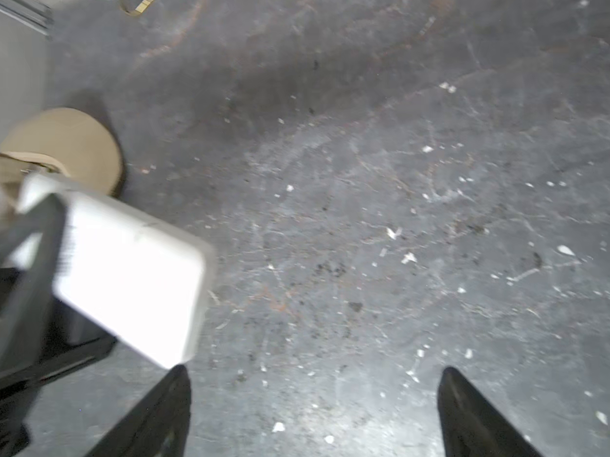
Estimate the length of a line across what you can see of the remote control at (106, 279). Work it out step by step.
Physical span ≈ 5.5 cm
Opposite edges: (87, 318), (140, 211)
Span in the image = √((140 - 87)² + (318 - 211)²) = 119 px
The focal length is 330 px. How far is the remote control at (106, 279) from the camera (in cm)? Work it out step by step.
Depth = focal length · physical span / span in the image = 330 · 5.5 / 119 = 15.3 cm
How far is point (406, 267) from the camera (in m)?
0.282
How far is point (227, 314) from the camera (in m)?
0.350
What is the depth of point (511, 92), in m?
0.264
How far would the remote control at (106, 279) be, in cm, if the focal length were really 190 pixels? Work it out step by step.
Depth = focal length · physical span / span in the image = 190 · 5.5 / 119 = 8.8 cm
